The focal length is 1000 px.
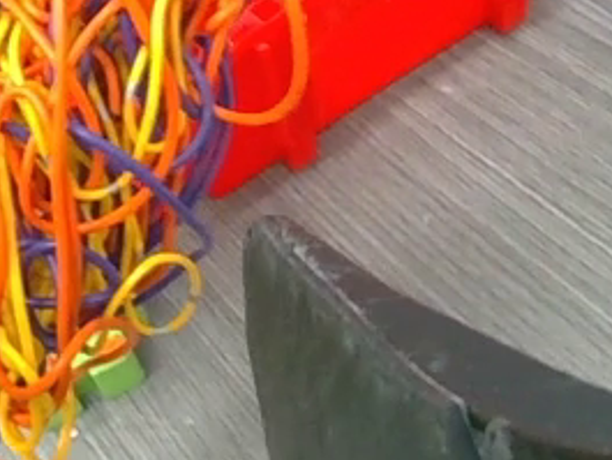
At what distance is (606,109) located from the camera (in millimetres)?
351

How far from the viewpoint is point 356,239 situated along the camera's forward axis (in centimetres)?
33.6

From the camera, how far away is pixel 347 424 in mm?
107

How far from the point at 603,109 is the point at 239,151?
117 millimetres

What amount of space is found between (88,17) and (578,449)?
102 millimetres

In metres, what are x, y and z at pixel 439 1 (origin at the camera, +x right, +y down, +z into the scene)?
(0.042, -0.076, 0.343)

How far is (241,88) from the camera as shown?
304 millimetres

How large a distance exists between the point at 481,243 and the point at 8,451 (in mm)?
159

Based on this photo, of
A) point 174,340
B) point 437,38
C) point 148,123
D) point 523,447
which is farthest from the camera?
point 437,38

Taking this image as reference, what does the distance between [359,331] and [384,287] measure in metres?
0.01

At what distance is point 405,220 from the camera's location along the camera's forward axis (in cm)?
33.8

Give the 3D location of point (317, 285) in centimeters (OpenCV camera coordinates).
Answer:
(0.1, 0.6, 11.7)

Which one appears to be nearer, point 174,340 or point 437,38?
point 174,340

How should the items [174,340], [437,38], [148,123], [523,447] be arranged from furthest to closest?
[437,38], [174,340], [148,123], [523,447]

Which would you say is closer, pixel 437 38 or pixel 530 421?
pixel 530 421

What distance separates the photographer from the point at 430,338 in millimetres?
102

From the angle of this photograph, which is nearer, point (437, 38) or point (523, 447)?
point (523, 447)

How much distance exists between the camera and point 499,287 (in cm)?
32.2

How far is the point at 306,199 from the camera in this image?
1.136 ft

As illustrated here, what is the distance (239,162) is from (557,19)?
0.410 ft

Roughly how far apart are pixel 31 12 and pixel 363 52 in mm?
200

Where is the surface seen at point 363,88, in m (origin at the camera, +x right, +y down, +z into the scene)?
(0.018, -0.049, 0.355)

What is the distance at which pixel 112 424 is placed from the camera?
1.018 feet
